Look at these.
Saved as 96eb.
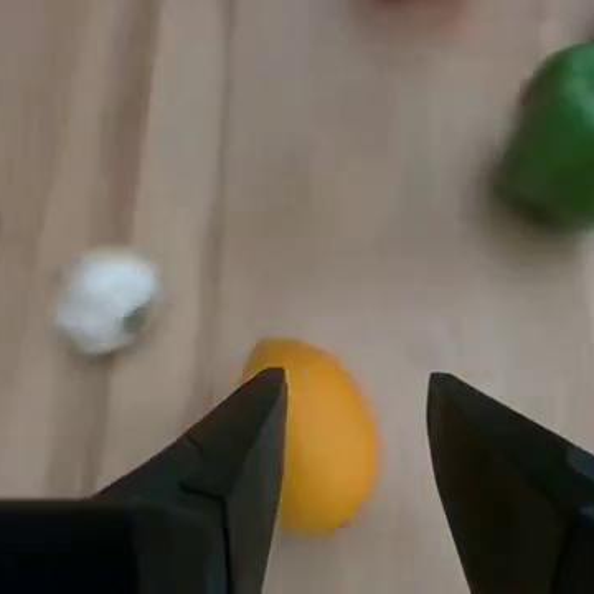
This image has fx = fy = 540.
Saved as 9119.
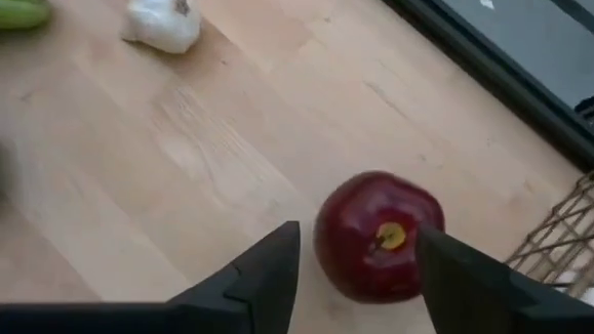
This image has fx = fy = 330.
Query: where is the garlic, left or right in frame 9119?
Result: left
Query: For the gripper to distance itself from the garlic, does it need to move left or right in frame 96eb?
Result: right
